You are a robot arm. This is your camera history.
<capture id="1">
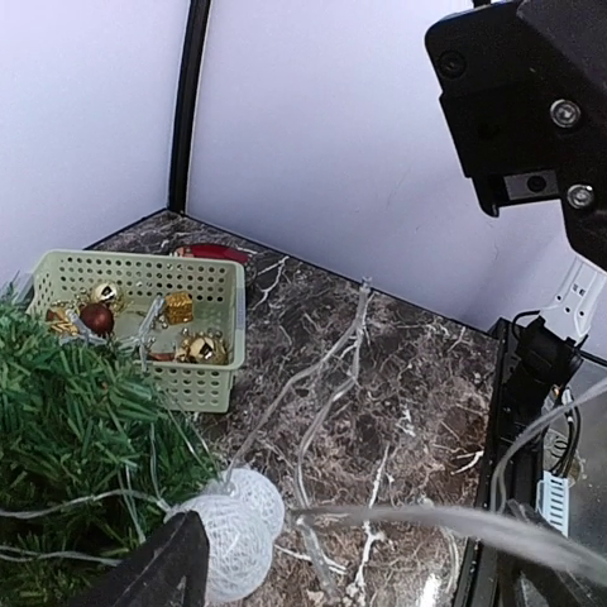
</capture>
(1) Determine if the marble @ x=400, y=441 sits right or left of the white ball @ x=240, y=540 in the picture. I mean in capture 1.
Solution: right
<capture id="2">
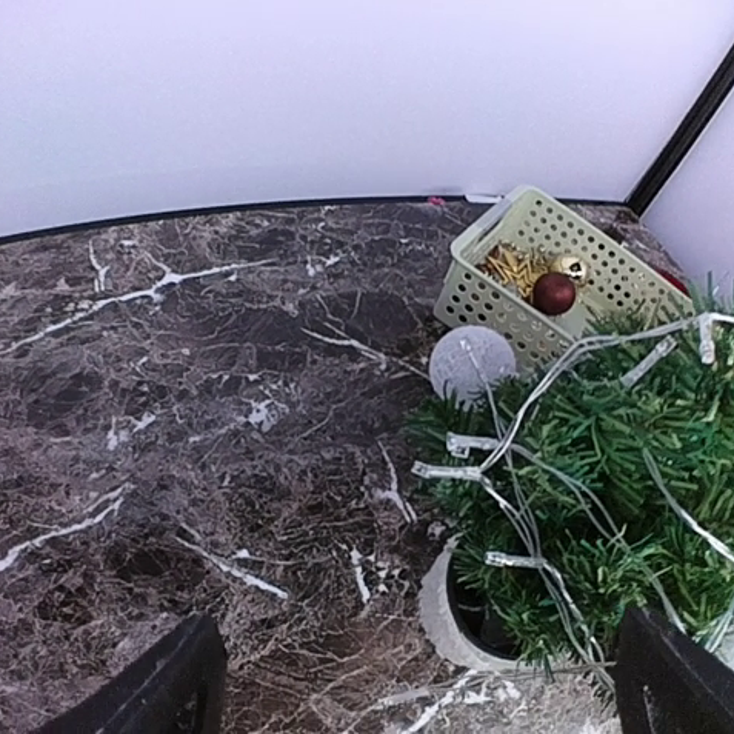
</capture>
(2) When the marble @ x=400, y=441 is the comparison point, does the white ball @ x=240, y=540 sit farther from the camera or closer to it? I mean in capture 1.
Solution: closer
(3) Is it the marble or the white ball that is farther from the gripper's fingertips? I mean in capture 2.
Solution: marble
